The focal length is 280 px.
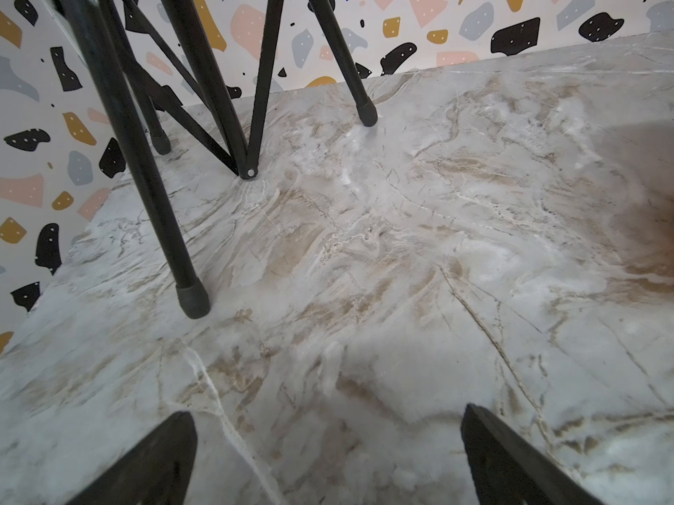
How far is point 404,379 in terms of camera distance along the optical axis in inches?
6.23

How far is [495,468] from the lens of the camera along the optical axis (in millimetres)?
76

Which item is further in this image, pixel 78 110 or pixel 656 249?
pixel 78 110

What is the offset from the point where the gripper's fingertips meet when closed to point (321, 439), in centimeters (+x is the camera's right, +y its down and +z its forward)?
(-0.6, 3.8, 5.3)

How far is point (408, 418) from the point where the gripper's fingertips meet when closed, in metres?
0.07

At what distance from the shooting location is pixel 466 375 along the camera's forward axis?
156mm

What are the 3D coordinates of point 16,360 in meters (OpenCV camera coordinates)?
(-0.235, 0.074, 0.199)

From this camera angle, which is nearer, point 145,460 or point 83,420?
point 145,460

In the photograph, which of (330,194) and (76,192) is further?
(76,192)

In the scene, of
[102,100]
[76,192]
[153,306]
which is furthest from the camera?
[76,192]

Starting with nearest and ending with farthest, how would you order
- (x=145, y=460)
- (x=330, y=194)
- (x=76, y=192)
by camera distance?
(x=145, y=460), (x=330, y=194), (x=76, y=192)

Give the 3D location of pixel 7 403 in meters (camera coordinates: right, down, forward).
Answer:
(-0.220, 0.094, 0.180)

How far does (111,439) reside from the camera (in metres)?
0.16

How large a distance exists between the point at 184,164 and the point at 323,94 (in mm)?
190

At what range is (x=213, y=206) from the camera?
10.61 inches

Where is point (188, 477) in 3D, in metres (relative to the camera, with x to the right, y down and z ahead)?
(-0.047, 0.067, 0.086)

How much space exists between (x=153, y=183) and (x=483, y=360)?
0.666ft

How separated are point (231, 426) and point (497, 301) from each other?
0.17m

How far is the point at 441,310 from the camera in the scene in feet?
0.59

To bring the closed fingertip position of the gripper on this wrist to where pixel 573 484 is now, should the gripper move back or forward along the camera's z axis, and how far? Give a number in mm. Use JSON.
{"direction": "back", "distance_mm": 33}

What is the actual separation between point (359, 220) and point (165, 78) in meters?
0.38

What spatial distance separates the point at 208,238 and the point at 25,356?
150 mm

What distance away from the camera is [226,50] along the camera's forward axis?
1.285 feet

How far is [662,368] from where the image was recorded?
147 millimetres

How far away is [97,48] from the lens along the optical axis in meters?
0.13

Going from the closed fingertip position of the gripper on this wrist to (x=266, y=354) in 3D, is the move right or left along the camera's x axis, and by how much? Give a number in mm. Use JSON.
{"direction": "left", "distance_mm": 42}

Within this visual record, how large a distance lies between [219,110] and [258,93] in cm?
3.3
